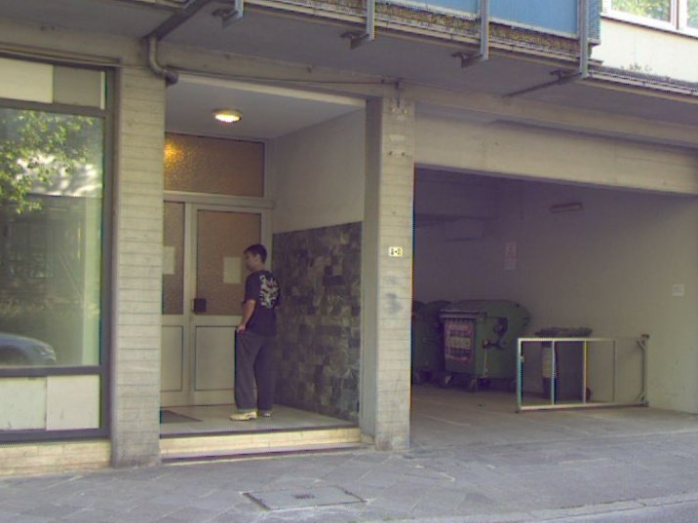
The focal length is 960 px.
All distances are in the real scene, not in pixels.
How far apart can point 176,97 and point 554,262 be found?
7.52 meters

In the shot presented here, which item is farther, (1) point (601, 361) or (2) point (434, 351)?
(2) point (434, 351)

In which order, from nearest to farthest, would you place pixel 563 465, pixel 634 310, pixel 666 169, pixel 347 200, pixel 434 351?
pixel 563 465 → pixel 347 200 → pixel 666 169 → pixel 634 310 → pixel 434 351

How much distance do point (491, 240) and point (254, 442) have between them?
8565mm

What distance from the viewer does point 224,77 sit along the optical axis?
8993 millimetres

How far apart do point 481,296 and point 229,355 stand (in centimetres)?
629

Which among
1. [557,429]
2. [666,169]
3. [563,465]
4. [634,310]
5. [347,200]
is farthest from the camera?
[634,310]

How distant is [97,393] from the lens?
8.26m

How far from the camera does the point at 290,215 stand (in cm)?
1101

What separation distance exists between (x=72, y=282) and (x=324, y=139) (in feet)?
10.1

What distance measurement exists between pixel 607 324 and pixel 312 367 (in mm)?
5603

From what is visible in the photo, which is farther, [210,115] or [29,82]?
[210,115]

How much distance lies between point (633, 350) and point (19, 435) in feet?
29.2

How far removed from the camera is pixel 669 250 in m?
13.1

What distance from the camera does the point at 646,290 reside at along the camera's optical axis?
13.5 metres

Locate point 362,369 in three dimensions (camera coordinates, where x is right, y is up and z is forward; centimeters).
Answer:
(13, -104, 953)

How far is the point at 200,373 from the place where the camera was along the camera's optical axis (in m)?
11.1

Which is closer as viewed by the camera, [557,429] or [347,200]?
[347,200]

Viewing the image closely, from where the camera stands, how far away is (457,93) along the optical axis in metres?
9.95

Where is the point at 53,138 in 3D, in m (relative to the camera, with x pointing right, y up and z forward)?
(-2.96, 1.17, 9.74)

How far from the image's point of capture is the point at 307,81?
918cm

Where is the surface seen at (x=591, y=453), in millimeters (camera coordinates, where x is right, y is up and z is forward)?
(2384, -1816, 9315)

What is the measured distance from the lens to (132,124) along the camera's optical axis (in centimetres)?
829
